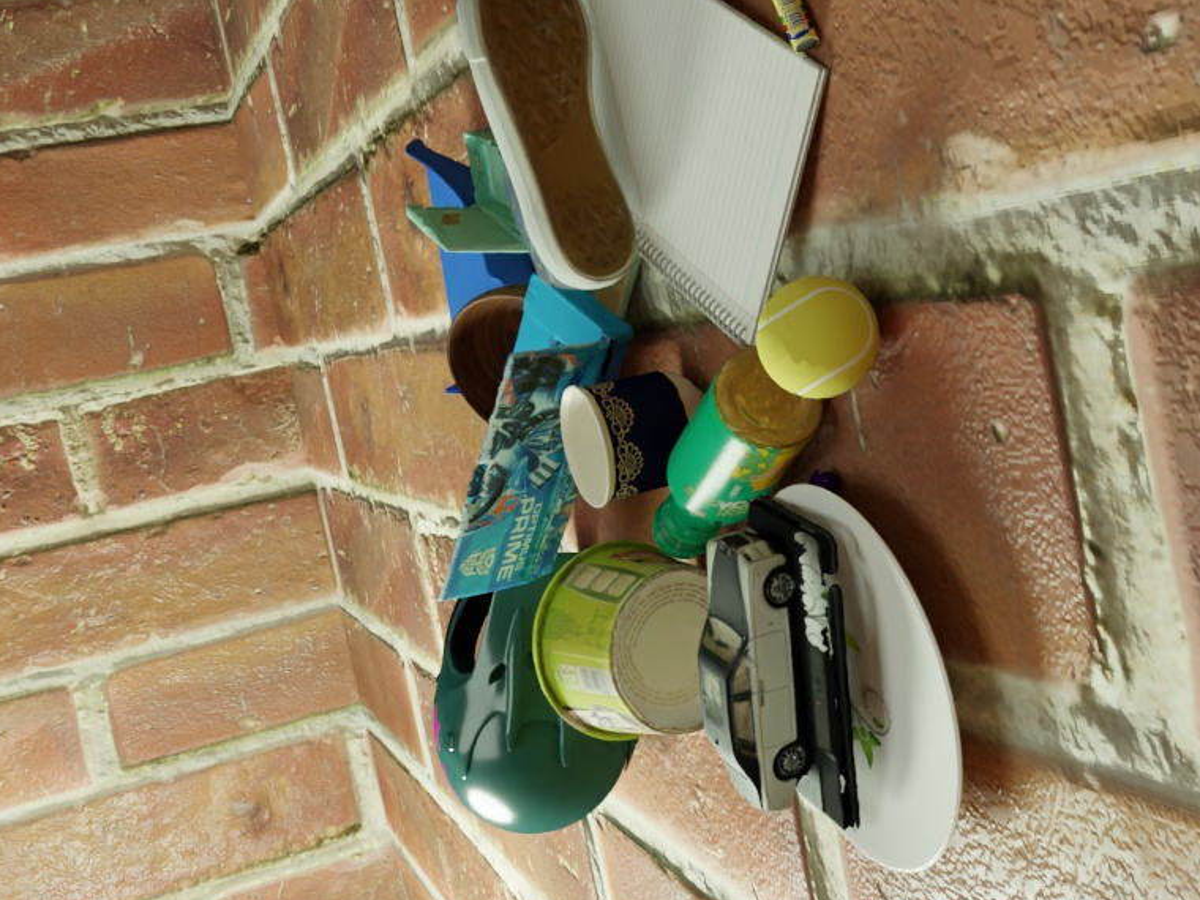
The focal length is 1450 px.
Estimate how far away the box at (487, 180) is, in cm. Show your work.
Opposite edges: (406, 208), (514, 207)
True size ≈ 8.5 cm
Apparent size = √((514 - 406)² + (208 - 207)²) = 108 px
Depth = focal length · true size / apparent size = 1450 · 8.5 / 108 = 114.1 cm
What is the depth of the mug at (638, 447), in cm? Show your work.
Opposite edges: (560, 401), (700, 401)
True size ≈ 9.9 cm
Apparent size = 700 - 560 = 140 px
Depth = focal length · true size / apparent size = 1450 · 9.9 / 140 = 102.5 cm
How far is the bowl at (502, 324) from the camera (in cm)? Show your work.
Opposite edges: (452, 375), (624, 321)
True size ≈ 14.5 cm
Apparent size = √((624 - 452)² + (375 - 321)²) = 180 px
Depth = focal length · true size / apparent size = 1450 · 14.5 / 180 = 116.8 cm
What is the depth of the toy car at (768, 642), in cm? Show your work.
Opposite edges: (766, 495), (785, 809)
True size ≈ 18.5 cm
Apparent size = √((785 - 766)² + (809 - 495)²) = 315 px
Depth = focal length · true size / apparent size = 1450 · 18.5 / 315 = 85.2 cm
